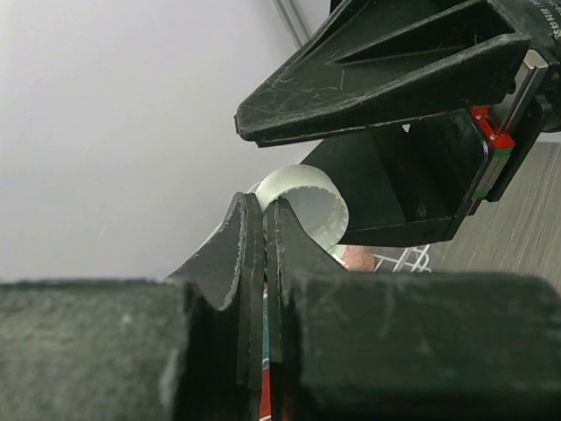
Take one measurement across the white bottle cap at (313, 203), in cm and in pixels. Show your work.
Physical span ≈ 3.2 cm
Opposite edges: (268, 175), (347, 225)
Span in pixels = sqrt((347 - 268)^2 + (225 - 175)^2) = 93 px
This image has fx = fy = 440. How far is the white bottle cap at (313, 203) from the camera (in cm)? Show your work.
Distance from the camera = focal length * physical span / span in pixels = 440 * 3.2 / 93 = 15.1 cm
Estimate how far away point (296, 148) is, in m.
0.904
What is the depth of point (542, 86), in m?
0.139
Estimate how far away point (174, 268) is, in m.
0.721
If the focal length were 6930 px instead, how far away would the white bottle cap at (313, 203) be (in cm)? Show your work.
Distance from the camera = focal length * physical span / span in pixels = 6930 * 3.2 / 93 = 238.5 cm
